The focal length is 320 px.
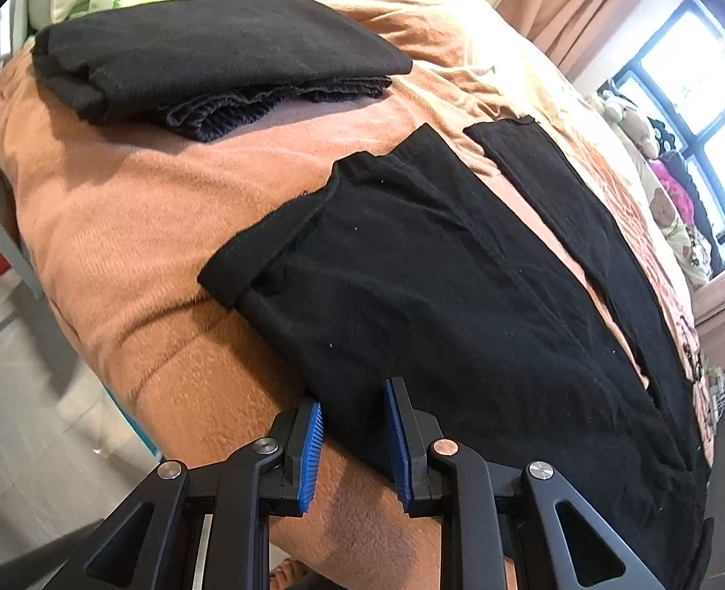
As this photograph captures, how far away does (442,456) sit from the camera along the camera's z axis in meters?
0.072

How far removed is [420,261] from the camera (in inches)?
6.49

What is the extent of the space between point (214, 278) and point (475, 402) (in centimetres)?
12.6

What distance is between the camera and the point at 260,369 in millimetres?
110

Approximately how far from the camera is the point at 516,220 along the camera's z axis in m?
0.235

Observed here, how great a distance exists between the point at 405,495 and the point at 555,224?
331 mm

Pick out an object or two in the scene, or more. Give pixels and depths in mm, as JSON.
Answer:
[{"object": "pants", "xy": [453, 306], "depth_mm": 159}]

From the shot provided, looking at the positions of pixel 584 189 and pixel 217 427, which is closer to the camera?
pixel 217 427

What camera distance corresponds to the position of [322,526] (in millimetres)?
95

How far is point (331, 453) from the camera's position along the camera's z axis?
0.109 m

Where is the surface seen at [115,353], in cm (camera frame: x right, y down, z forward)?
(-9.1, 2.1, 9.2)

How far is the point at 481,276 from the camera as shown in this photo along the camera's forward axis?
0.604 ft

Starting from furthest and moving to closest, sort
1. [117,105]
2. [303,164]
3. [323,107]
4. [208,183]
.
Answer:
[323,107] > [303,164] > [208,183] > [117,105]

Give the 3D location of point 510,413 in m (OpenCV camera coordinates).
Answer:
(0.077, 0.061, 0.147)

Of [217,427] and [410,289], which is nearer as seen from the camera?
[217,427]

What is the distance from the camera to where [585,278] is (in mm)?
273

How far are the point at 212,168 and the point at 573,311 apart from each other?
0.860 feet

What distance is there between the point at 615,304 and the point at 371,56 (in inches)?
13.53
